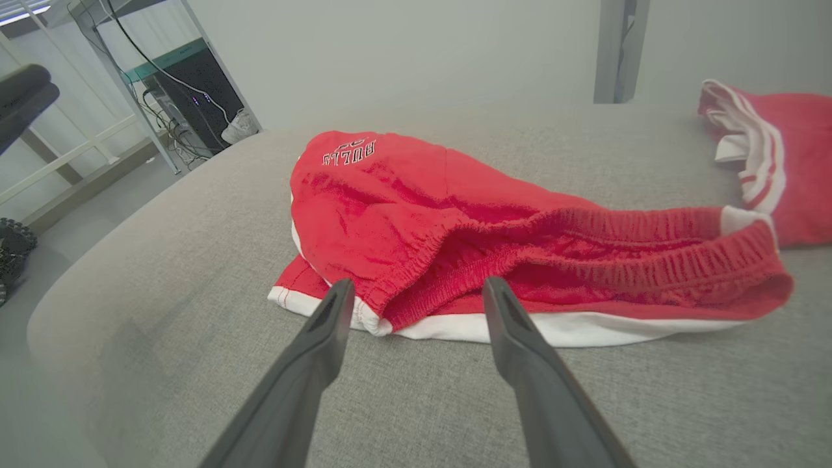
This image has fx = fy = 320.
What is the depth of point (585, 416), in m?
0.062
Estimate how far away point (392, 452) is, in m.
0.145
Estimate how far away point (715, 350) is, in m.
0.132
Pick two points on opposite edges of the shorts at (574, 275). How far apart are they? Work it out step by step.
Actual size ≈ 27.0 cm
Edge pixels: (291, 213), (760, 316)
Apparent size = sqrt((760 - 291)^2 + (316 - 213)^2) = 480 px
